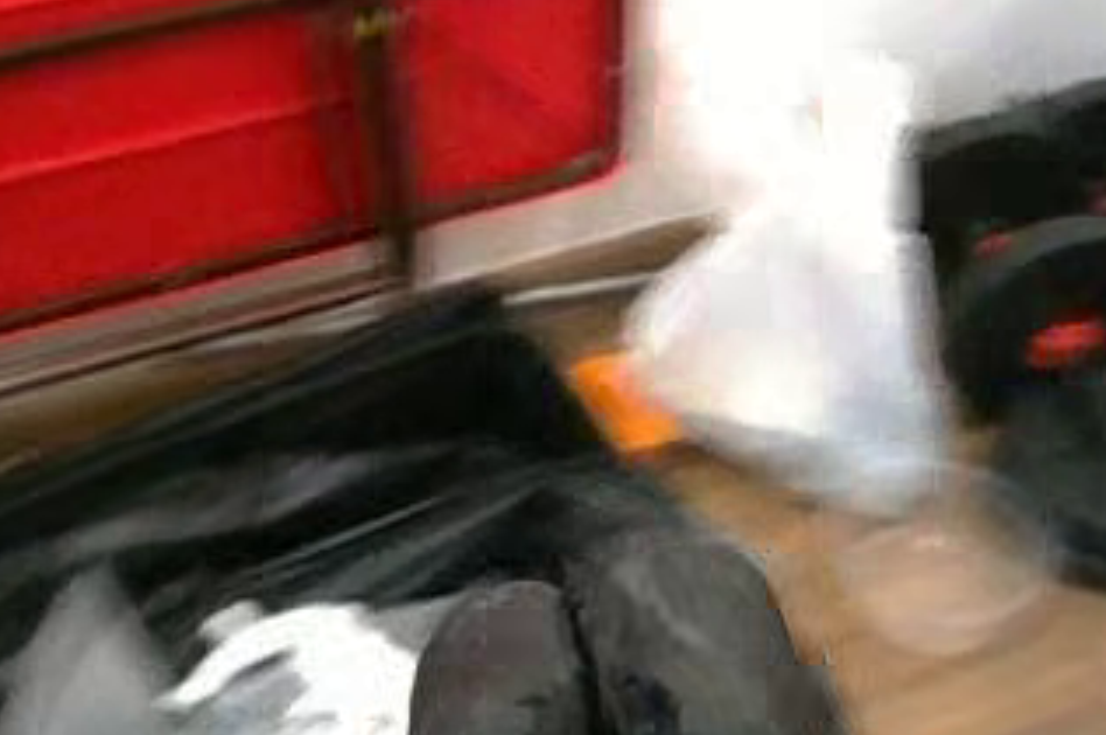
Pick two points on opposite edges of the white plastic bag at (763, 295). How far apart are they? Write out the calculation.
Physical size ≈ 23.7 cm
Edges: (634, 308), (924, 280)
Size in the image = √((924 - 634)² + (308 - 280)²) = 291 px
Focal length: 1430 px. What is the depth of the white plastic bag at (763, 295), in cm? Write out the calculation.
Depth = focal length · physical size / size in the image = 1430 · 23.7 / 291 = 116.5 cm
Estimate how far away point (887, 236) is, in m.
1.121
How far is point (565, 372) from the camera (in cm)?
91.0
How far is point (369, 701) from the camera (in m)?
0.818
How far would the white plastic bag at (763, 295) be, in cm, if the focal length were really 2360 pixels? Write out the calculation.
Depth = focal length · physical size / size in the image = 2360 · 23.7 / 291 = 192.2 cm
